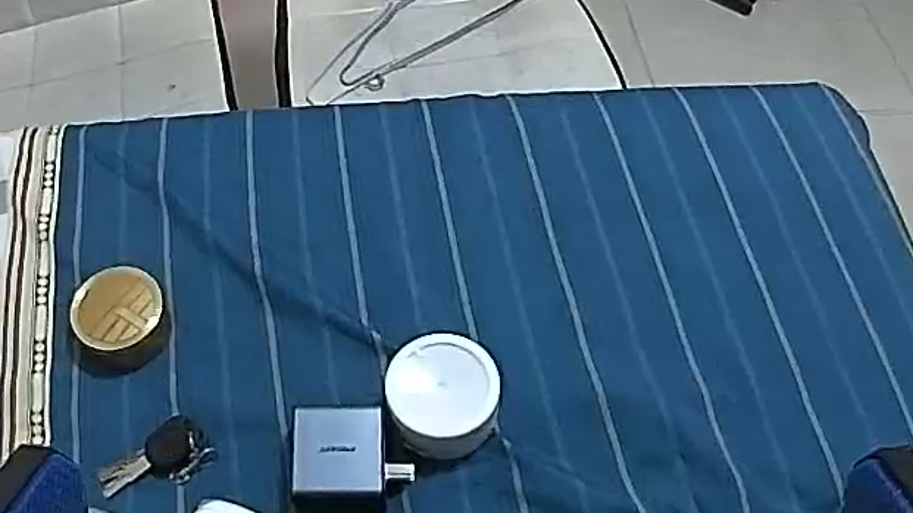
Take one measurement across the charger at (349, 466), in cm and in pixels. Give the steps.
Actual size ≈ 5.9 cm
Edges: (349, 407), (349, 509)
Apparent size = 509 − 407 = 102 px
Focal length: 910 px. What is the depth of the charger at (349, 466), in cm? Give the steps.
Depth = focal length × actual size ÷ apparent size = 910 × 5.9 ÷ 102 = 52.6 cm
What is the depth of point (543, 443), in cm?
52.7
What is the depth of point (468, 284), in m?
0.595
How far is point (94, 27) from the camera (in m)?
1.179
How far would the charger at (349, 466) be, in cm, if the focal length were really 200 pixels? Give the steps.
Depth = focal length × actual size ÷ apparent size = 200 × 5.9 ÷ 102 = 11.6 cm
